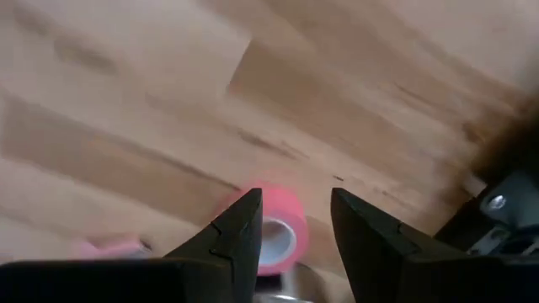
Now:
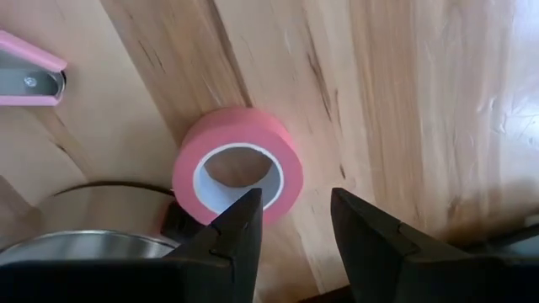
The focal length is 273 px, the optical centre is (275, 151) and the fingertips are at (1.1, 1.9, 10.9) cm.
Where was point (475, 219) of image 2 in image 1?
[505, 123]
